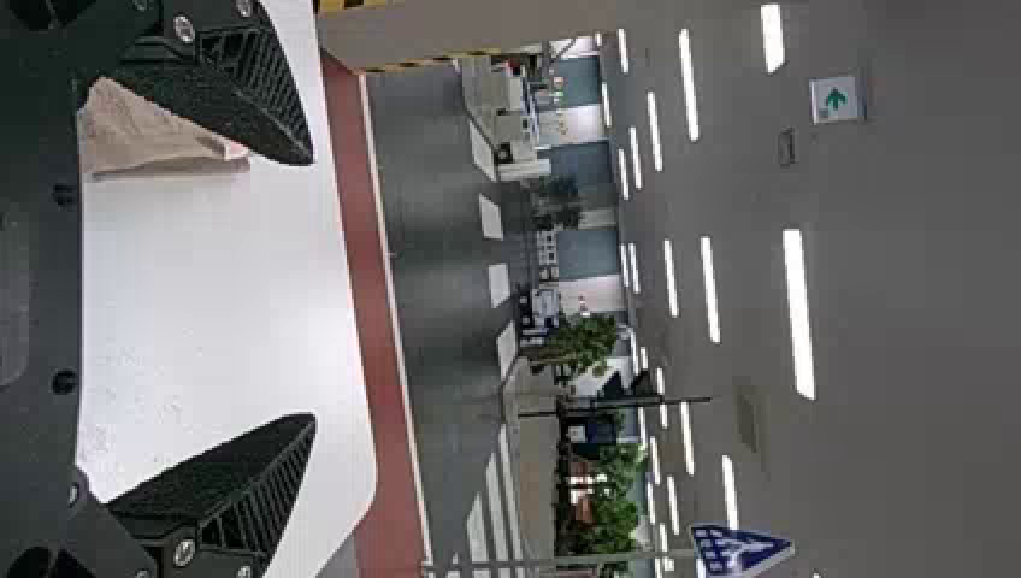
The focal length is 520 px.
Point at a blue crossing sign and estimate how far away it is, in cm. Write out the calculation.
Location: (738, 552)
Edge pixels: (697, 551), (793, 551)
Size in pixels = 793 - 697 = 96 px
True size ≈ 47.4 cm
Depth = focal length * true size / size in pixels = 520 * 47.4 / 96 = 256.8 cm
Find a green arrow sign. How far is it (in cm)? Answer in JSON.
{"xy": [839, 99], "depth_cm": 272.1}
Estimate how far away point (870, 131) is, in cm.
274.3
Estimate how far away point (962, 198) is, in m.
2.18
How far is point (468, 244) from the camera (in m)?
5.63
